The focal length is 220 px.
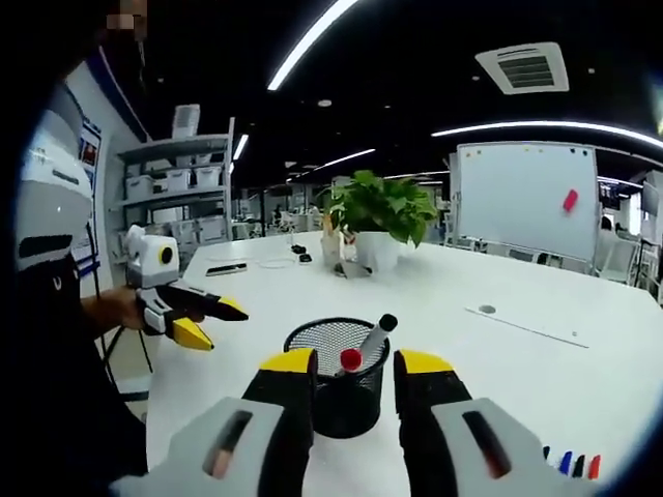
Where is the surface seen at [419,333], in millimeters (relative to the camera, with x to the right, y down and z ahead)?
(127, 146, 350)

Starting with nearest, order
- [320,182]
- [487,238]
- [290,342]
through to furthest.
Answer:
[290,342]
[487,238]
[320,182]

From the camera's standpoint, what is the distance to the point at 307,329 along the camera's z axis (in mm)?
207

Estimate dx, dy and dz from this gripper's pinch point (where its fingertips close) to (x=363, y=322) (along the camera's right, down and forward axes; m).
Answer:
(0.005, 0.018, 0.087)

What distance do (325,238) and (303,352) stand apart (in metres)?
0.76

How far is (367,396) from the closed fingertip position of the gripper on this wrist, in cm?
7.3

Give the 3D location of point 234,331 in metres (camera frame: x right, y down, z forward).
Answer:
(-0.214, 0.155, 0.357)

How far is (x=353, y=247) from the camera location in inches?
33.13

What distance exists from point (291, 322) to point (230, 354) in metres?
0.14

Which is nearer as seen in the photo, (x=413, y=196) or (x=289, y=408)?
(x=289, y=408)

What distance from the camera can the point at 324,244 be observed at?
2.789ft

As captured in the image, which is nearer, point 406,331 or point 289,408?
point 289,408

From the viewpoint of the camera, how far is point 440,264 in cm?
78.2

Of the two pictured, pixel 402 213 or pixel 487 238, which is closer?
pixel 402 213

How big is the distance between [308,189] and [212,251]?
16.135 feet

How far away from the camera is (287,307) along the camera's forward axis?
0.48 metres

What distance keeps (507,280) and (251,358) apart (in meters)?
0.72

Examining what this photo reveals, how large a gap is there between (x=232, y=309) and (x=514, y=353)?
0.43 metres

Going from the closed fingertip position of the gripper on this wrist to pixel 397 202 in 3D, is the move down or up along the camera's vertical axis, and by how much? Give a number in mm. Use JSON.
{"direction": "up", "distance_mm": 193}

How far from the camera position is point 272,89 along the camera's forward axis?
229.9 cm

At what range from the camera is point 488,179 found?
3.505ft

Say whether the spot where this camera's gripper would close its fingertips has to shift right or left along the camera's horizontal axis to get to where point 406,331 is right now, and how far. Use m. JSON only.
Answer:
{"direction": "right", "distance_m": 0.095}

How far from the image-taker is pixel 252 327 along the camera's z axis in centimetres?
37.8

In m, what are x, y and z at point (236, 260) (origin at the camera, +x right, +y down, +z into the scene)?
(-0.518, 0.046, 0.938)

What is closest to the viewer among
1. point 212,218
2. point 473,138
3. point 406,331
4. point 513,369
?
point 513,369

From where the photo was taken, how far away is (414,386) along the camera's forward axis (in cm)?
6.9

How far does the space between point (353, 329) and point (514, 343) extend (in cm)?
29.5
